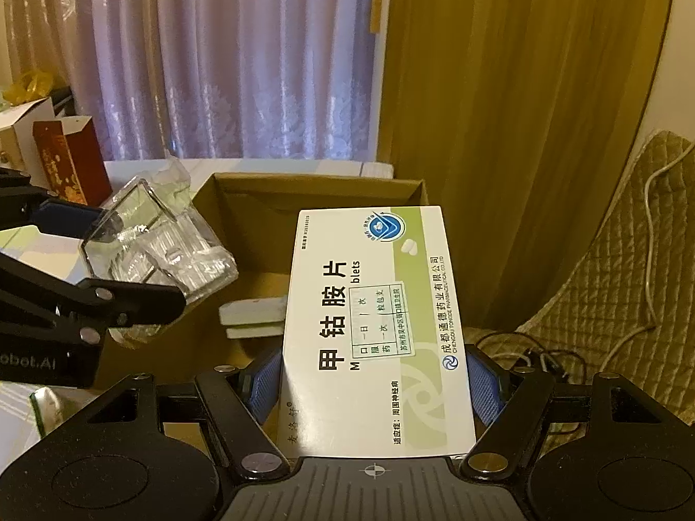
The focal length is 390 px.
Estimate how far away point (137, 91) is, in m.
1.24
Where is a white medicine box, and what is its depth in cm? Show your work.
Pixel: (375, 330)
Edge pixels: (284, 336), (460, 329)
Apparent size = √((460 − 284)² + (336 − 329)²) = 176 px
Physical size ≈ 6.2 cm
Depth = focal length × physical size / apparent size = 390 × 6.2 / 176 = 13.7 cm
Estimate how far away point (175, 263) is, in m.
0.16
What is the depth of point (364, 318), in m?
0.14
